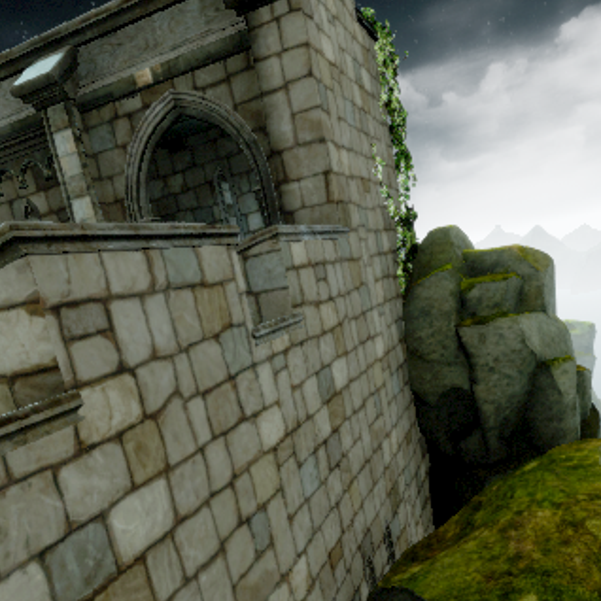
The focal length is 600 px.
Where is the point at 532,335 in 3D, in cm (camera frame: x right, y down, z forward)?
(357, 59, 940)

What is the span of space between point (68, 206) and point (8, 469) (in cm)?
744

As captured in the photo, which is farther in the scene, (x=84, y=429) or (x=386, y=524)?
(x=386, y=524)

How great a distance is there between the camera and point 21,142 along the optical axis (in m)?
9.90

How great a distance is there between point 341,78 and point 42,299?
691 cm

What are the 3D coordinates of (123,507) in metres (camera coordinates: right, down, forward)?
(-0.98, 1.14, 3.18)

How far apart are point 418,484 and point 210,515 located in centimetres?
646

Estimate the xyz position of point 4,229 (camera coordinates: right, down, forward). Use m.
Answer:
(-1.37, -0.30, 2.92)

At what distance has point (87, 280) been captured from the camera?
335 centimetres

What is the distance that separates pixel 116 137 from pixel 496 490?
7.04 metres

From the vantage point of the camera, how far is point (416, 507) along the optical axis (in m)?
9.35

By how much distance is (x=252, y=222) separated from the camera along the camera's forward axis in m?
12.2

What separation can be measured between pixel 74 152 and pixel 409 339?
586 centimetres

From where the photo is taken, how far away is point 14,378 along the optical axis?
10.1ft

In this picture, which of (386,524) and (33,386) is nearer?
(33,386)

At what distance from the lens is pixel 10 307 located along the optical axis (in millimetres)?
3049

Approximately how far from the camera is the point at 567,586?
438cm

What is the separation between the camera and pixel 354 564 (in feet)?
20.7

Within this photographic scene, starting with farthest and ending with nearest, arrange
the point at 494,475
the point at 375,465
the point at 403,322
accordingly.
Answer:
the point at 403,322
the point at 494,475
the point at 375,465

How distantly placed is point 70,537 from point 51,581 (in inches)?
9.1

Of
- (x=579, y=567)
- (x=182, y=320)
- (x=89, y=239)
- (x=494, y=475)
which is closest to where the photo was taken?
(x=89, y=239)

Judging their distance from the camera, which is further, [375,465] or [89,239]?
[375,465]

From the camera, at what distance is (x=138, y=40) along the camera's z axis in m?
9.12
